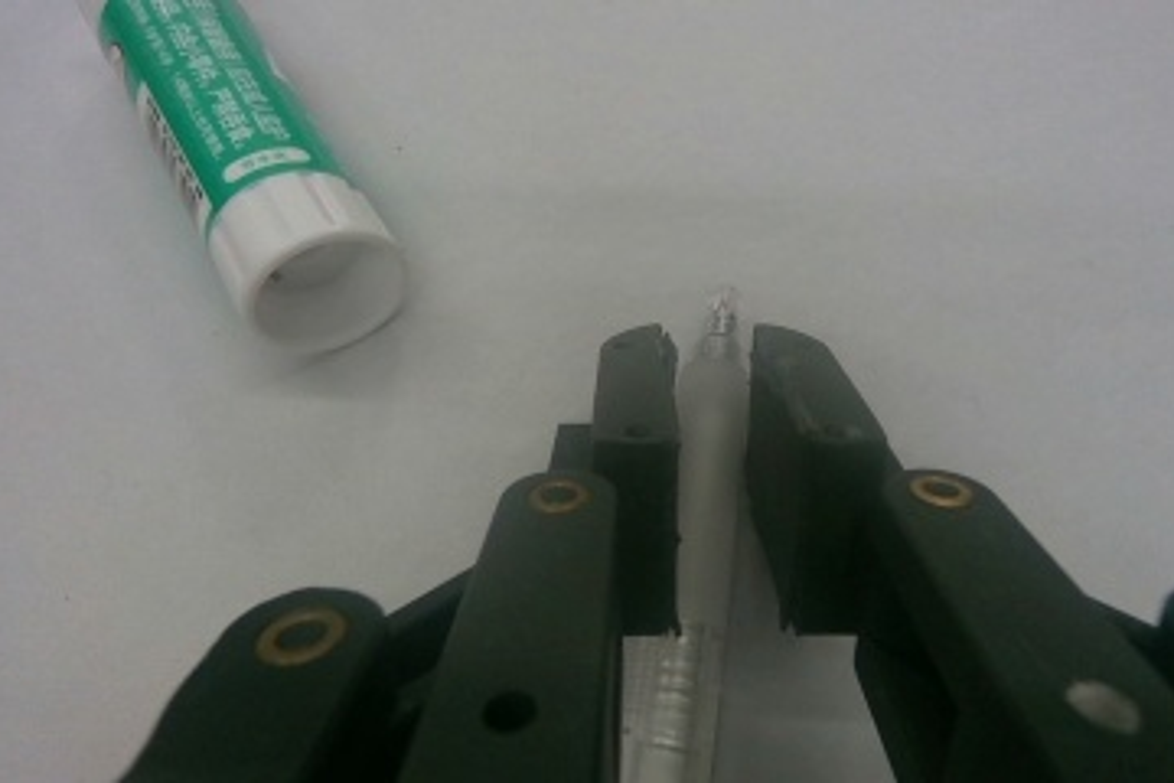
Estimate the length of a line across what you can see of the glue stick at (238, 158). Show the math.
Actual size ≈ 2.2 cm
Edge pixels: (181, 188), (312, 121)
Size in the image = sqrt((312 - 181)^2 + (188 - 121)^2) = 147 px
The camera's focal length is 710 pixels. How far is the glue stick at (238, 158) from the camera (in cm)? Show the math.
Distance from the camera = focal length * actual size / size in the image = 710 * 2.2 / 147 = 10.6 cm
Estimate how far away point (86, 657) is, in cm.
9.7
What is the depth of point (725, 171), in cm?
13.7
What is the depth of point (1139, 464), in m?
0.110
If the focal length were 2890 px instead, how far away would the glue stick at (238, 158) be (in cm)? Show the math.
Distance from the camera = focal length * actual size / size in the image = 2890 * 2.2 / 147 = 43.3 cm
